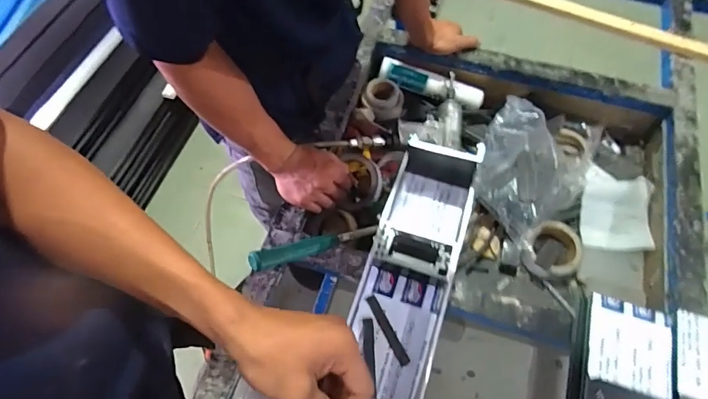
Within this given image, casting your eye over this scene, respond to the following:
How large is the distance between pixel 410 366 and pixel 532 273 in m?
0.318

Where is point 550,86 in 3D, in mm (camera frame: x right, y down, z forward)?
(377, -216, 839)

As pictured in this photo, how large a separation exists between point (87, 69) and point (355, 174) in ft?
4.495

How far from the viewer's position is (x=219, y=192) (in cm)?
161.1

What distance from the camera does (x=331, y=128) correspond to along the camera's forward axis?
78.6 cm

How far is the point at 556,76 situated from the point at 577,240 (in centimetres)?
31.0

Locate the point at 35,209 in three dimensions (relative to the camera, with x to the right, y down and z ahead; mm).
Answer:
(-244, 7, 335)

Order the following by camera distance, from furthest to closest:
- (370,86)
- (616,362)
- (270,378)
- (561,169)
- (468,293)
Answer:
(370,86), (561,169), (468,293), (616,362), (270,378)

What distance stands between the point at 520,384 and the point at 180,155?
1341 mm

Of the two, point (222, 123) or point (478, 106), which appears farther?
point (478, 106)

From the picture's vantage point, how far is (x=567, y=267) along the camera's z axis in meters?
0.726

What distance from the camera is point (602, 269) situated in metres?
0.732

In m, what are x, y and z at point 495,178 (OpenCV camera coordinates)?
(0.248, -0.037, 0.770)

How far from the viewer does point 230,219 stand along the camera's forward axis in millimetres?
1700

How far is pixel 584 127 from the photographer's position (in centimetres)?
86.1

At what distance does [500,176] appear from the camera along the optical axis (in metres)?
0.765

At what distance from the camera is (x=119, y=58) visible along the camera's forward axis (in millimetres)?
1571

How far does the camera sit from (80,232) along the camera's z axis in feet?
1.125

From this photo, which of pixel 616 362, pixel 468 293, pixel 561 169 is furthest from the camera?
pixel 561 169

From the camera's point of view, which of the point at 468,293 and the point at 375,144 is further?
the point at 375,144

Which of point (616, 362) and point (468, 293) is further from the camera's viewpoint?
point (468, 293)

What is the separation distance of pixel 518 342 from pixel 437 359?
0.813ft

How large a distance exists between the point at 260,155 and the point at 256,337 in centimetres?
38.5
